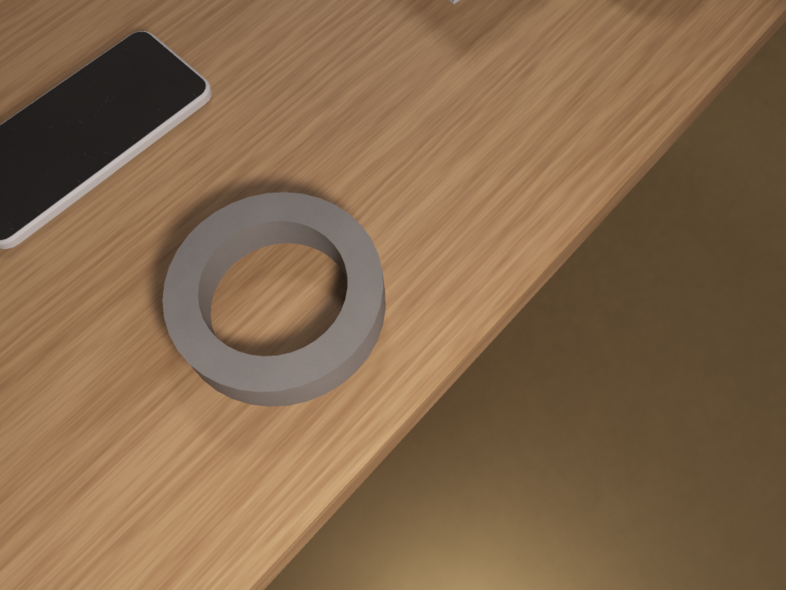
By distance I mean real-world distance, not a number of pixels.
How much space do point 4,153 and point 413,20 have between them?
0.26 m

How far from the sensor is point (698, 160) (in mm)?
1472

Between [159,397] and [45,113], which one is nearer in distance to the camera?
[159,397]

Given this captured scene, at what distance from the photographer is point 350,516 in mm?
1204

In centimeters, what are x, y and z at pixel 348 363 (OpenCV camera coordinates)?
(-2.2, 3.3, 35.6)

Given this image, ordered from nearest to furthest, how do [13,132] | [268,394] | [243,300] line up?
[268,394], [243,300], [13,132]

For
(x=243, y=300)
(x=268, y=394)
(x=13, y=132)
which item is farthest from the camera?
(x=13, y=132)

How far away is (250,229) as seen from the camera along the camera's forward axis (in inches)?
15.24

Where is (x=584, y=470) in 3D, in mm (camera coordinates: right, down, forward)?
(321, 293, 1219)

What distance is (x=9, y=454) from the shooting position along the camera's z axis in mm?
362

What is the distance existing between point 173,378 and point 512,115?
0.25 m

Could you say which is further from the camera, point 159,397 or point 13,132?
point 13,132

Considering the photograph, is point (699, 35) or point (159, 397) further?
point (699, 35)

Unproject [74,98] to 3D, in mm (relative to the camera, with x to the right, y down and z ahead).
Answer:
(-196, -120, 448)

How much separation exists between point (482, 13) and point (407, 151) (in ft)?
0.39

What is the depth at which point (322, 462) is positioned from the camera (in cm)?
35.4

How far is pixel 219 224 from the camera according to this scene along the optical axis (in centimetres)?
38.6

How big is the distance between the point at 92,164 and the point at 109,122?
31 millimetres

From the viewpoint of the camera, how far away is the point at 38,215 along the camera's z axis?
41.2 cm

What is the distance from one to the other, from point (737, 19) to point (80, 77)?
415 mm

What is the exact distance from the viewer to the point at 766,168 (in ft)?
4.78

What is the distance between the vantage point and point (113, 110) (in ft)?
1.45

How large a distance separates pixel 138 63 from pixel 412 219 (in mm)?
204
